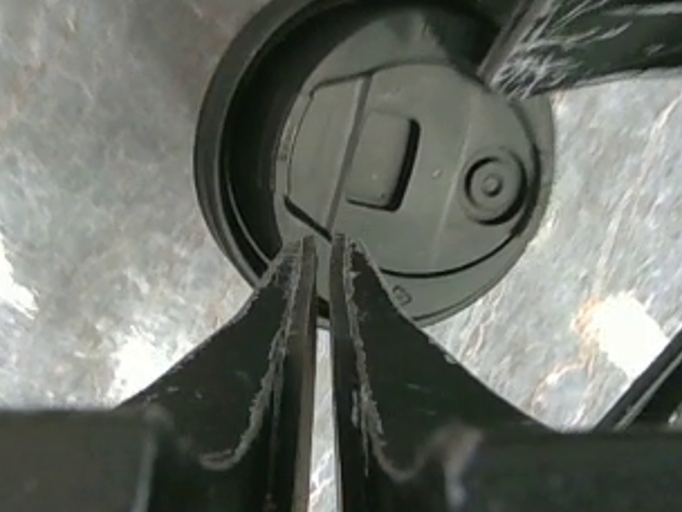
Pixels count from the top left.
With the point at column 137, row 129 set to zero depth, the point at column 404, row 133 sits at -8.6 cm.
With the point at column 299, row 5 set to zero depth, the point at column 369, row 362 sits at -9.1 cm.
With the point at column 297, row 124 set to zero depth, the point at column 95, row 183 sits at 9.6 cm.
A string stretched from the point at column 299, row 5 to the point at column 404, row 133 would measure 3.6 cm.
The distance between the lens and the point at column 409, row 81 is 19.0 cm.
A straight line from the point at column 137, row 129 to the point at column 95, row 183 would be 2.2 cm long.
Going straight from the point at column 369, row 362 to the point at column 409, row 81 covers 10.8 cm.
